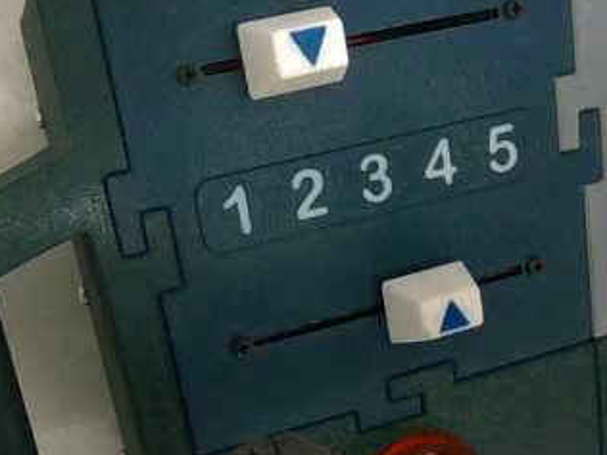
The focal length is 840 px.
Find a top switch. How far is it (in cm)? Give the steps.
Pixel: (292, 47)
Edge pixels: (243, 62), (347, 41)
Size in pixels = √((347 − 243)² + (62 − 41)²) = 106 px
True size ≈ 2.0 cm
Depth = focal length × true size / size in pixels = 840 × 2.0 / 106 = 15.8 cm
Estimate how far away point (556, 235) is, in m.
0.197
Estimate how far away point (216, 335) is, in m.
0.182
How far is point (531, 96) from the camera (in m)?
0.188
